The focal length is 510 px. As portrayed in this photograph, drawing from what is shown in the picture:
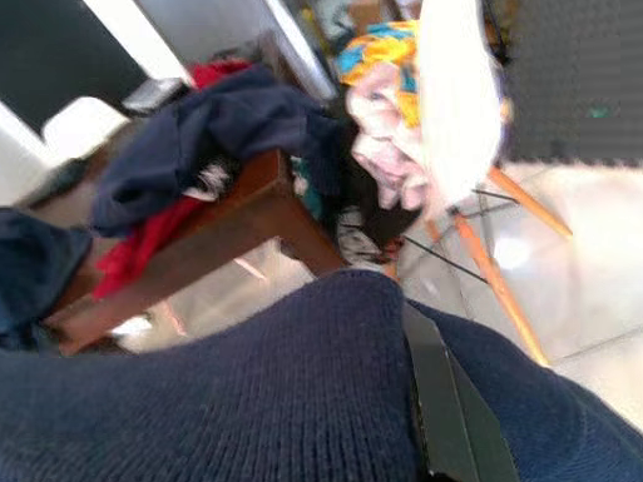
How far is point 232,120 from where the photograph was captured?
69.4cm

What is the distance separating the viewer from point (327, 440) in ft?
0.223

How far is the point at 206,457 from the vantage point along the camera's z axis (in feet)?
0.227

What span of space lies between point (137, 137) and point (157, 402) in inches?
25.39

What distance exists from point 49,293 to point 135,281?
16.3 cm

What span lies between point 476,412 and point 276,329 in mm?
38

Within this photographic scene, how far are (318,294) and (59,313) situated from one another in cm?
72.9

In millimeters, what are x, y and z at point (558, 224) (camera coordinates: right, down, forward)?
(549, -38, 1160)

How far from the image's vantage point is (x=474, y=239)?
93.6cm

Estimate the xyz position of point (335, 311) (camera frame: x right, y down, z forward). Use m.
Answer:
(0.003, 0.013, 0.095)

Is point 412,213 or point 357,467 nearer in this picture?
point 357,467

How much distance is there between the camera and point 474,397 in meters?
0.076

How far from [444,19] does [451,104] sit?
11.6cm

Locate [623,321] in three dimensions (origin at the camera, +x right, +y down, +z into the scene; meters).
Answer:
(0.624, 0.165, 1.023)

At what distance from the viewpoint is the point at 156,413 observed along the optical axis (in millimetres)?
79

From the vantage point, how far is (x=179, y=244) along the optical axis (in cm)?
65.2

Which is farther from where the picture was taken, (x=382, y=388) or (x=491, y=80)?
(x=491, y=80)

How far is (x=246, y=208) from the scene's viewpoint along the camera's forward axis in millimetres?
638

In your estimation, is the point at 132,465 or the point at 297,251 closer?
the point at 132,465

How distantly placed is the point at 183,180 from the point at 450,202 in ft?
1.336

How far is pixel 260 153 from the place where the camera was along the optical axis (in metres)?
0.693
